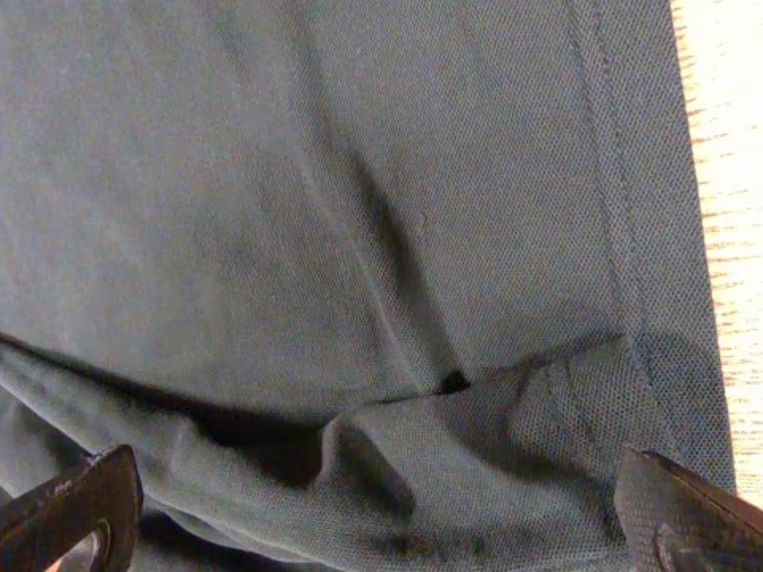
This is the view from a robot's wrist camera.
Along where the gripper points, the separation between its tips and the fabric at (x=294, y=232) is 80 millimetres.
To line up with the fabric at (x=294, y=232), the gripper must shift left.
